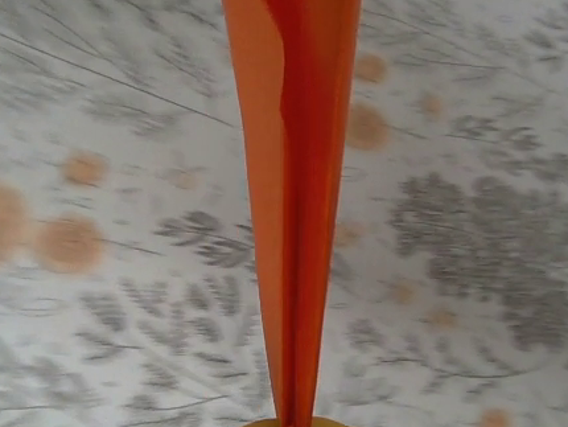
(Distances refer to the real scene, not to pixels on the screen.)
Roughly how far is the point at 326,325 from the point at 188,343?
7.3 centimetres

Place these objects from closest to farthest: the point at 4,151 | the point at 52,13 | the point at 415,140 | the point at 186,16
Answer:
the point at 4,151 < the point at 52,13 < the point at 186,16 < the point at 415,140

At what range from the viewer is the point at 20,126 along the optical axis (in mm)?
254

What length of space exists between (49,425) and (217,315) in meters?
0.091

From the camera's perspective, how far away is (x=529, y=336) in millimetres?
306

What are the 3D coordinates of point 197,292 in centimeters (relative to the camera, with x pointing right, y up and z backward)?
(-4.4, -4.0, -25.9)

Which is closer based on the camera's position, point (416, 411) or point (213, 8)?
point (416, 411)

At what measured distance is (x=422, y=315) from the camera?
28.9 centimetres

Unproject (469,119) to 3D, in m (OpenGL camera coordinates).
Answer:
(0.118, 0.059, -0.330)

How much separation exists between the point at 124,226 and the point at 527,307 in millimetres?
240

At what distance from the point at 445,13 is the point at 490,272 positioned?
0.171m

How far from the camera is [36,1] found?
0.271 m

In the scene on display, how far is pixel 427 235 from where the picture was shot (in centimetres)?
30.2

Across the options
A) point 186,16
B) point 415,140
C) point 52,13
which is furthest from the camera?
point 415,140

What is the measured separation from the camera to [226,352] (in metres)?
0.255

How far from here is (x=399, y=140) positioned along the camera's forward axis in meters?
0.312

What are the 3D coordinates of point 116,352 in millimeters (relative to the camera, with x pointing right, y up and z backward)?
(-80, -66, -242)

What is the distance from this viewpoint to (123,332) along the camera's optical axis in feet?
0.802

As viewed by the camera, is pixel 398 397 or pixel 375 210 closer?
pixel 398 397

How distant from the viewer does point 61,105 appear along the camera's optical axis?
0.860 feet

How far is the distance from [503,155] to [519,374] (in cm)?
13.6

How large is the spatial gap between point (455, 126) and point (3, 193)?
10.15 inches

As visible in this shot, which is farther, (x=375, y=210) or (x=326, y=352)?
(x=375, y=210)
